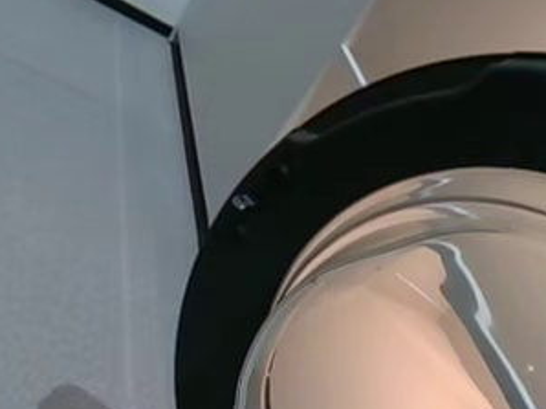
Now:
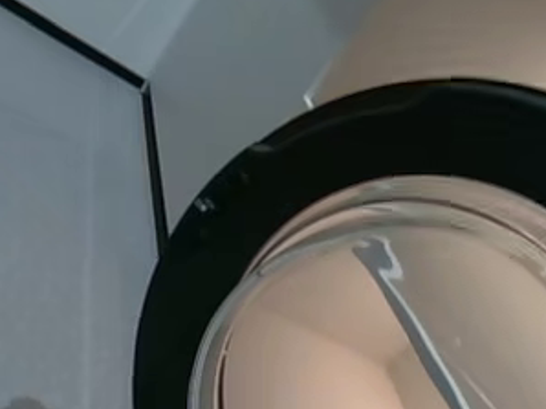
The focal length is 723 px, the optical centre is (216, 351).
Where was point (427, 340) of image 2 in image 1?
[495, 353]
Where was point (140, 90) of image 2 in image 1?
[168, 40]
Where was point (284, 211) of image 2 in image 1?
[331, 207]
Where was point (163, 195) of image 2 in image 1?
[198, 157]
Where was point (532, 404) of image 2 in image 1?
out of view
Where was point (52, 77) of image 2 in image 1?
[75, 34]
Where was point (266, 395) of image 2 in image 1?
[318, 408]
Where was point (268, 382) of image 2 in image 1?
[319, 395]
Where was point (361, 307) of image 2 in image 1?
[420, 317]
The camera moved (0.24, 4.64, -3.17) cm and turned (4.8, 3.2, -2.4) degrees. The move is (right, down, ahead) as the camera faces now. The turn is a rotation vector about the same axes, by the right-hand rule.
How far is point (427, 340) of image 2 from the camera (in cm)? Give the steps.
Same point in image 1: (495, 353)
Lens distortion: small
Without the rotation = (495, 353) rotated by (-4.8, -3.2, 2.4) degrees = (449, 424)
Disparity in y = 424 - 340 = 84 px
Pixels from centre = 424 - 351 = 73 px
Depth = (focal length * move down - pixels from centre * move ahead) / disparity = (723 * 4.64 - 73 * (-3.17)) / 84 = (3354.72 - (-231.41)) / 84 = 3586.13 / 84 = 42.7 cm
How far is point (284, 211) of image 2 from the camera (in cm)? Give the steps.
Same point in image 1: (331, 207)
Lens distortion: small
Without the rotation = (331, 207) rotated by (-4.8, -3.2, 2.4) degrees = (293, 274)
Disparity in y = 274 - 211 = 63 px
Pixels from centre = 274 - 351 = -77 px
Depth = (focal length * move down - pixels from centre * move ahead) / disparity = (723 * 4.64 - (-77) * (-3.17)) / 63 = (3354.72 - 244.09) / 63 = 3110.63 / 63 = 49.4 cm
